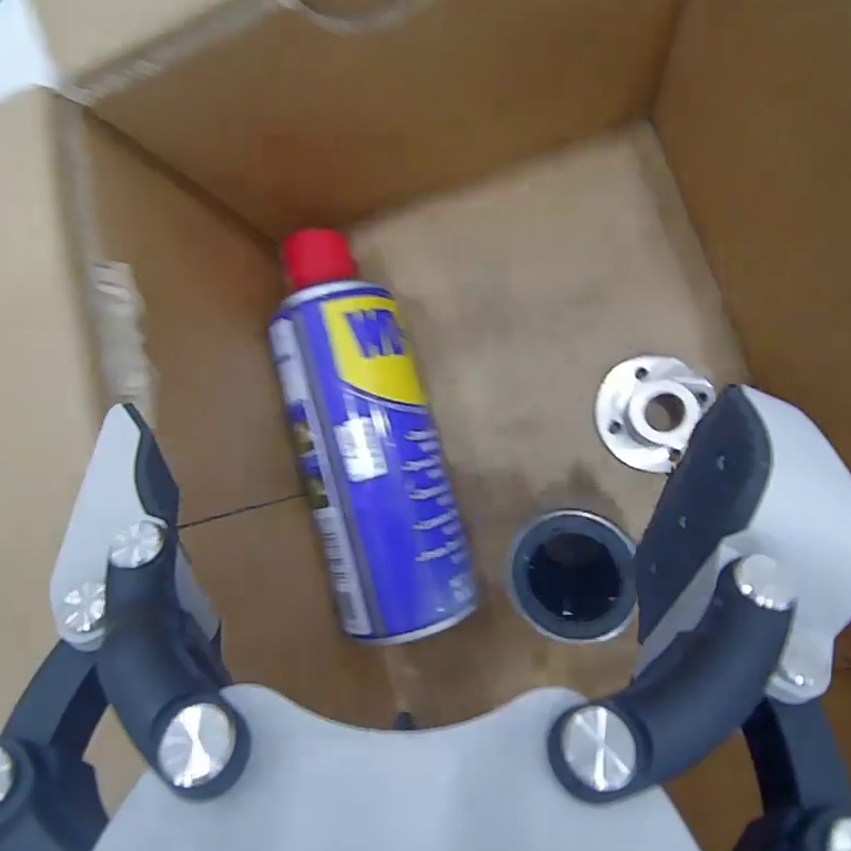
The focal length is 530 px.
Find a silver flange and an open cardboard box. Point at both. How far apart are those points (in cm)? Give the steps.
Silver flange: at (651, 407), depth ≈ 25.8 cm
Open cardboard box: at (841, 204), depth ≈ 15.0 cm
Difference in the image plane ≈ 6.7 cm
Depth difference = 25.8 - 15.0 = 10.8 cm
Distance = √(difference in the image plane² + depth difference²) = √(6.7² + 10.8²) = 12.7 cm
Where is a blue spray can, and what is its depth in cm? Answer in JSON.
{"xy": [376, 448], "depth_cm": 22.7}
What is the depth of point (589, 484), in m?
0.27
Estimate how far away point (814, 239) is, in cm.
16.9
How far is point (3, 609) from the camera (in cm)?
14.9
